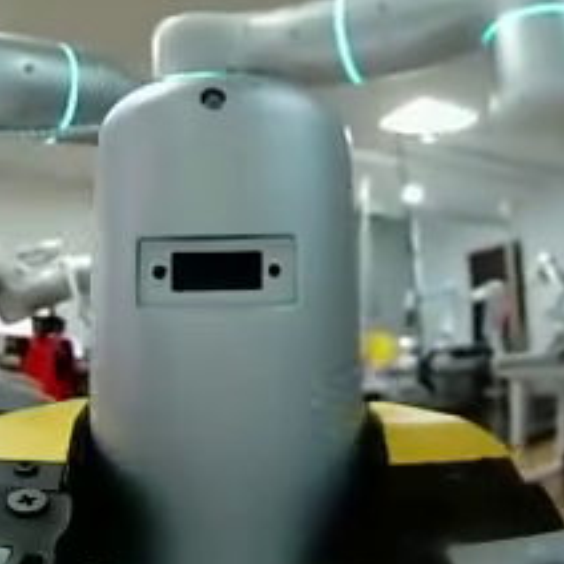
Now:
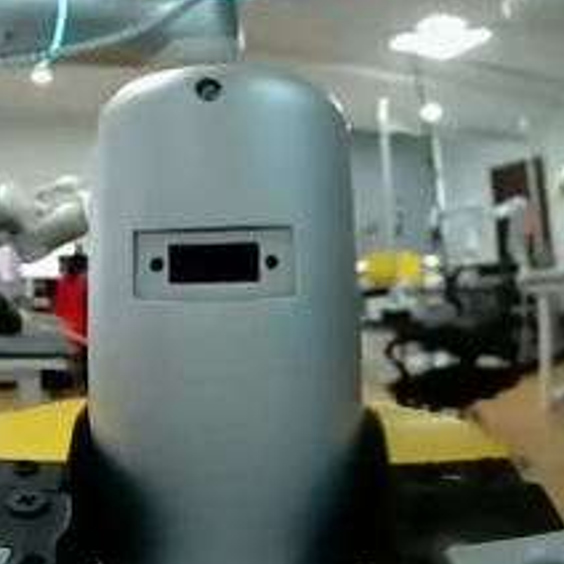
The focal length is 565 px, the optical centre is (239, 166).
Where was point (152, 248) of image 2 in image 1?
moved
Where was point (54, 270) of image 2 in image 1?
[28, 329]
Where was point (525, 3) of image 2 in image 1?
[515, 108]
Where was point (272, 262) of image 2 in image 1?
moved
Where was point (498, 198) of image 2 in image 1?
[476, 281]
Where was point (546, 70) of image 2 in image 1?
[529, 156]
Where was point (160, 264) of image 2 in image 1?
moved
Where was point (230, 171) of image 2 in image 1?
moved
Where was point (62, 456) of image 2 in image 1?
on the gripper
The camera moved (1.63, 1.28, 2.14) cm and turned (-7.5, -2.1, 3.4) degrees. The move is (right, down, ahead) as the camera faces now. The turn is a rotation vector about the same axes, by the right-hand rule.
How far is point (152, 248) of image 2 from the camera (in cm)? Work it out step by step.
Same point in image 1: it moved, so can't triangulate
Estimated depth ≈ 8.5 cm
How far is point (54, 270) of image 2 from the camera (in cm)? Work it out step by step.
Same point in image 1: (28, 329)
Lens distortion: too large to triangulate
Estimated depth ≈ 440.7 cm
